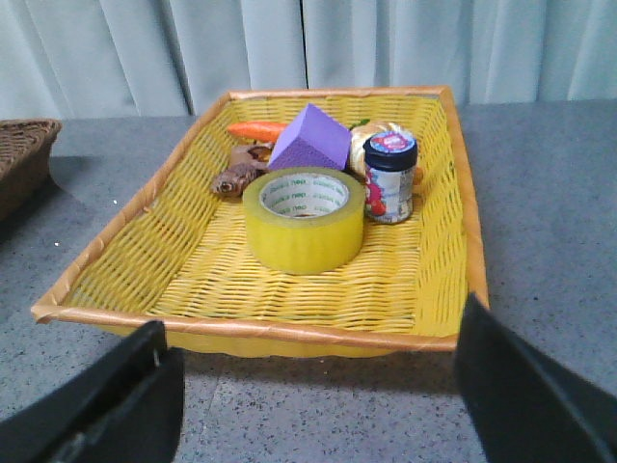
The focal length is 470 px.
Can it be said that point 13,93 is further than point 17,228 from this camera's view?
Yes

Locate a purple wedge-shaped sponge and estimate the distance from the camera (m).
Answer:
(310, 138), 0.473 m

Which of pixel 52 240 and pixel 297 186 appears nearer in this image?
pixel 297 186

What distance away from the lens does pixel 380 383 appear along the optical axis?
1.077 ft

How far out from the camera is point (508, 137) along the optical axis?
617mm

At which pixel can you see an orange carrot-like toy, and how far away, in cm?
(257,130), 56.4 cm

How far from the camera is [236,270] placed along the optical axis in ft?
1.396

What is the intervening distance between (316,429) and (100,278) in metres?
0.192

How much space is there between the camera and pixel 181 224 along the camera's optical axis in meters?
0.460

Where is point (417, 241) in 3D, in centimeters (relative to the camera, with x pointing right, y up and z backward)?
(10.4, -2.0, -44.0)

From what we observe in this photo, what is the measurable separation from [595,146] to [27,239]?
659mm

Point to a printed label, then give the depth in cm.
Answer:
[390, 177], 43.3 cm

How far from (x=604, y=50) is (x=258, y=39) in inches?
18.87

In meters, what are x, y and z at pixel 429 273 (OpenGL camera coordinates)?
(0.097, -0.041, -0.372)

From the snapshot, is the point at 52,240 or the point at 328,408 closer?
the point at 328,408

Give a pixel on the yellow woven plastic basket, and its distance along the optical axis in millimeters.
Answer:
[242, 333], 289 millimeters

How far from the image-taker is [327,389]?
12.94 inches

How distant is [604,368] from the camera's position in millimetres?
325

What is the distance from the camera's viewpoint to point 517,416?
0.086 metres

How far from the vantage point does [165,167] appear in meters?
0.485

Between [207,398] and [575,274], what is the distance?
31.2 cm
